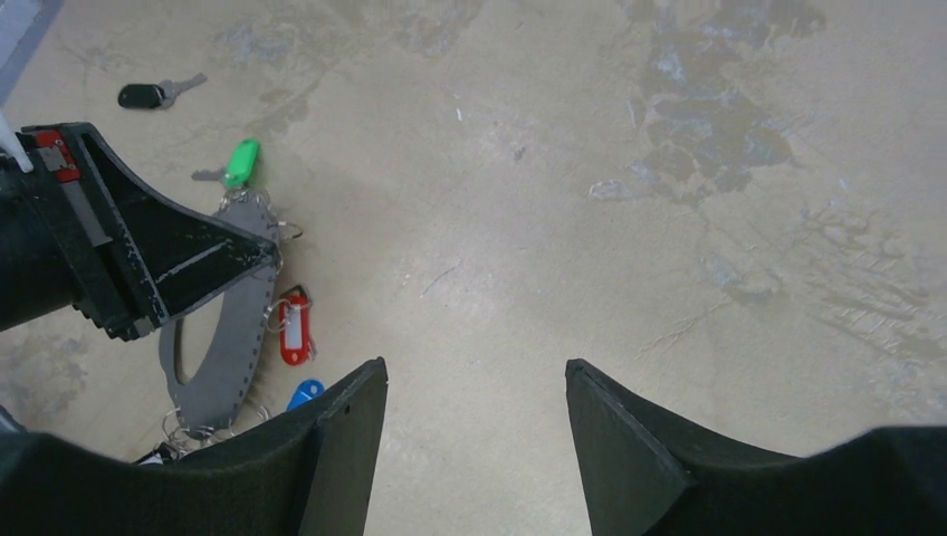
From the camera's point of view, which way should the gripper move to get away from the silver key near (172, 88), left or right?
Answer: Right
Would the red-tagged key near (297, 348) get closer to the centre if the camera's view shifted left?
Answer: Yes
